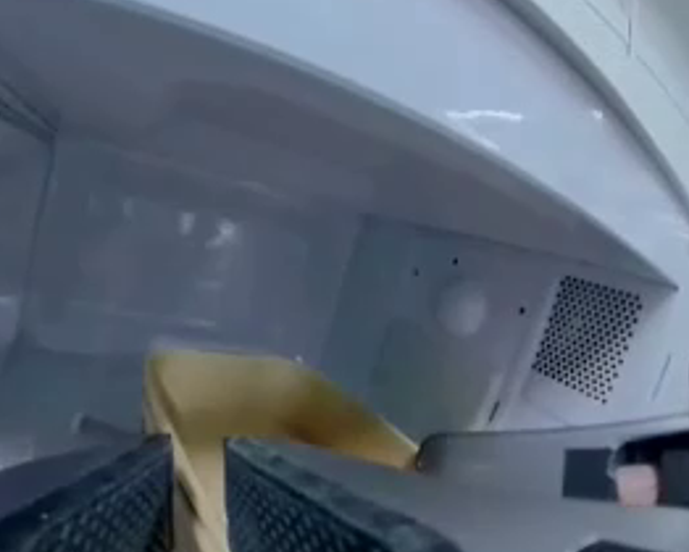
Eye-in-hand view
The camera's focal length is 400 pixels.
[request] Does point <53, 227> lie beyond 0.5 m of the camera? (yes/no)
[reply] no
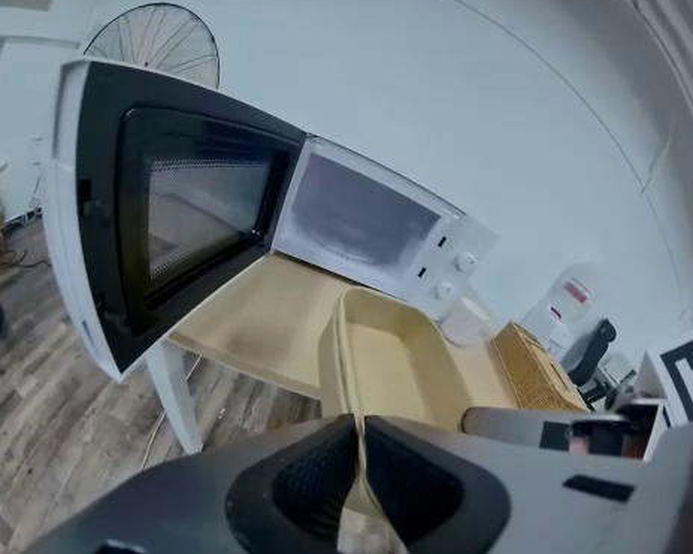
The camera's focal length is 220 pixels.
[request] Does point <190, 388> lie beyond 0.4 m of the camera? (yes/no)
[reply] yes
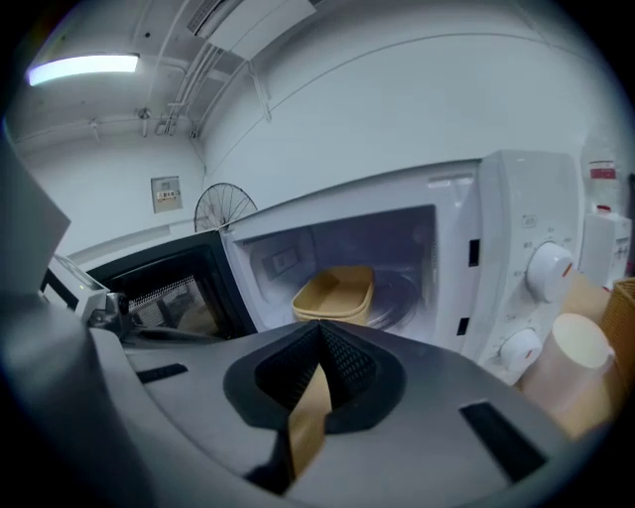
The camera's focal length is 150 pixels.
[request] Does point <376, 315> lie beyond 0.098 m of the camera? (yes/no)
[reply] yes
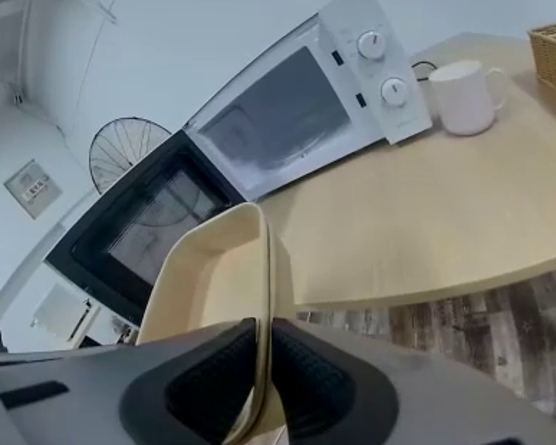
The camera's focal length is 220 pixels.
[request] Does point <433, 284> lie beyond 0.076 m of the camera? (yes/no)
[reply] yes
